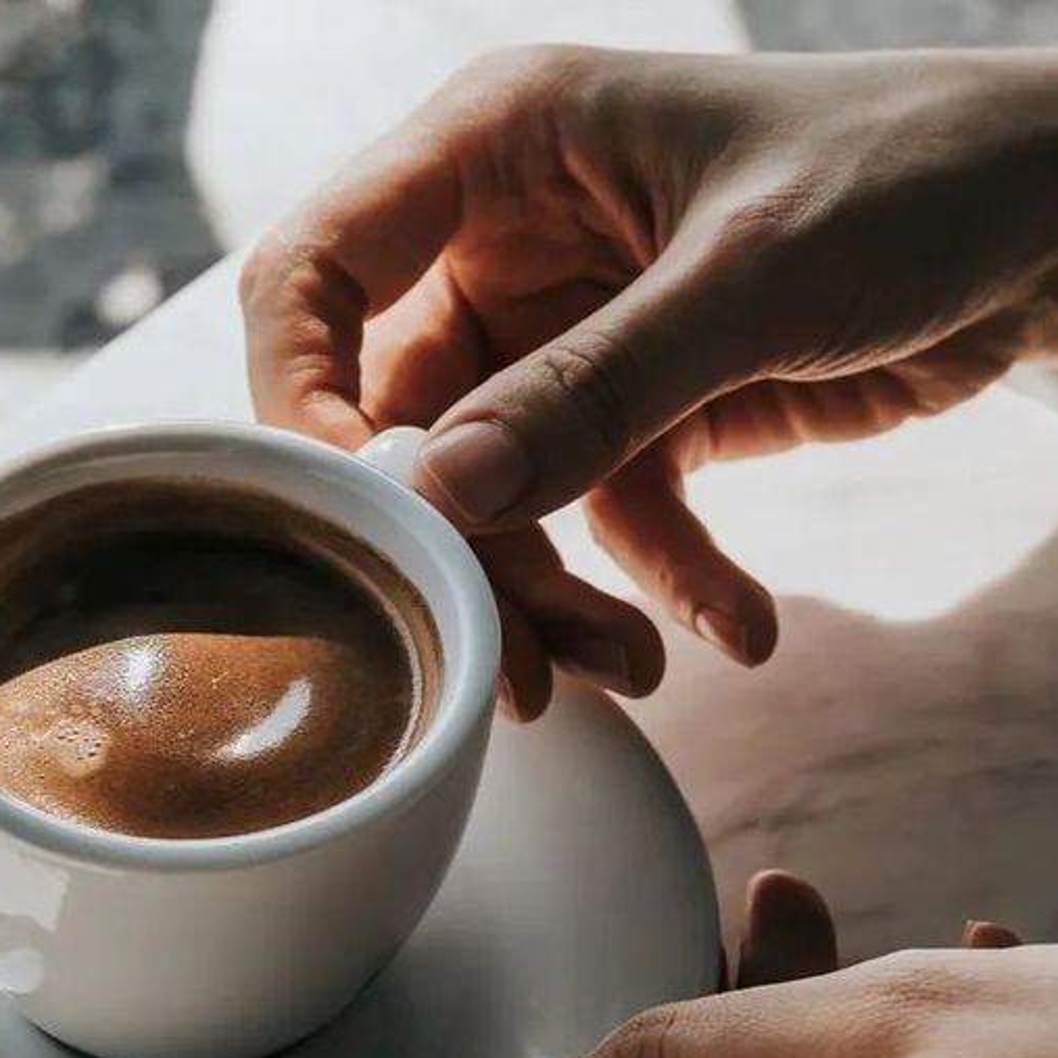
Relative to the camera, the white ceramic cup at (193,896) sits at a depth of 44cm.
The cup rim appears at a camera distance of 44cm.
